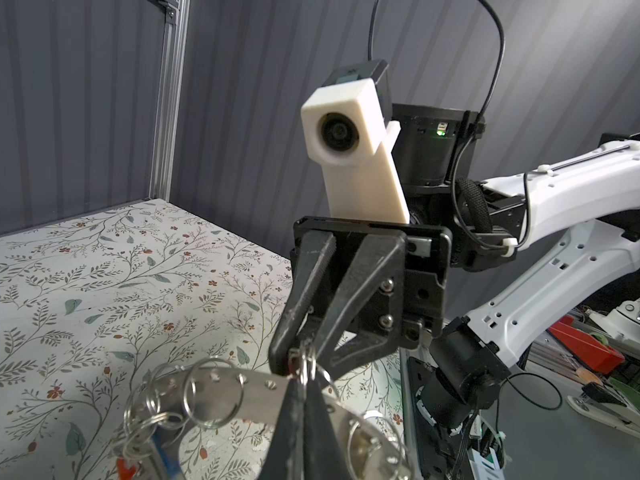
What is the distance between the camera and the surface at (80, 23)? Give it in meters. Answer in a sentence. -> Seen from the camera, the surface at (80, 23) lies at a depth of 0.446 meters.
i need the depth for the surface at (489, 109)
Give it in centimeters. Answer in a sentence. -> The surface at (489, 109) appears at a camera distance of 56.6 centimeters.
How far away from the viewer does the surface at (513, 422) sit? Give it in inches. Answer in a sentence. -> From the viewpoint of this photo, the surface at (513, 422) is 19.2 inches away.
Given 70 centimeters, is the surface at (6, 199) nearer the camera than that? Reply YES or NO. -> YES
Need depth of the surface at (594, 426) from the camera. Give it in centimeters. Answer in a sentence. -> The z-distance from the camera to the surface at (594, 426) is 55.8 centimeters.
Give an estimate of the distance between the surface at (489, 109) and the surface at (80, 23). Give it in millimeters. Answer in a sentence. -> The straight-line distance between the surface at (489, 109) and the surface at (80, 23) is 778 millimeters.
